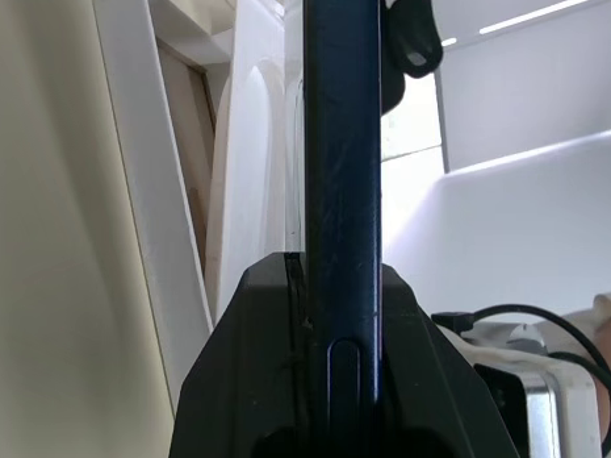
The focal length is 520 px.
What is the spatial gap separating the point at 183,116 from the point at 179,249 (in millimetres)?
88

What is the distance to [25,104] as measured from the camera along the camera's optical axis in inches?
5.35

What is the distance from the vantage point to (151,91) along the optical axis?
182 mm

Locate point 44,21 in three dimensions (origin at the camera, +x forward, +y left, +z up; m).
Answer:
(0.151, 0.080, 0.063)

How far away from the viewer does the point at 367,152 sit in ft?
0.21

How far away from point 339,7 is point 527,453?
18.2 cm

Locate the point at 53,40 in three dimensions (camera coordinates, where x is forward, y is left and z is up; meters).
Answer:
(0.153, 0.078, 0.058)

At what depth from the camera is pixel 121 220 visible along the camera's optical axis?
167 mm

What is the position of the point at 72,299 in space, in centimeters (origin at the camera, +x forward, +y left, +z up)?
(13.7, 6.4, -1.9)

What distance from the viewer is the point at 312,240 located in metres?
0.06

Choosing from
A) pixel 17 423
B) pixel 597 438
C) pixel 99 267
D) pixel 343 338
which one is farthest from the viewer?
pixel 597 438

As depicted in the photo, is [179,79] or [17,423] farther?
[179,79]

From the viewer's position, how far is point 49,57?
0.492ft

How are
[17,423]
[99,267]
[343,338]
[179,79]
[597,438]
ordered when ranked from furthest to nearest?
[179,79]
[597,438]
[99,267]
[17,423]
[343,338]

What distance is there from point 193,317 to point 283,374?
122mm

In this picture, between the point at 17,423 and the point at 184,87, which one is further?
the point at 184,87

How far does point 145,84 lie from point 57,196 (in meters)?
0.06

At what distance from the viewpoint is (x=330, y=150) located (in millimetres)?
63

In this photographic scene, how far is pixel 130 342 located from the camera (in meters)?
0.16

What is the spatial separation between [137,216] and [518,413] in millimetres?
155

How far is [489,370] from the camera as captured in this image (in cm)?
21.0

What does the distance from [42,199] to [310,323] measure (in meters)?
0.10

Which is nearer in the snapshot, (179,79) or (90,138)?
(90,138)
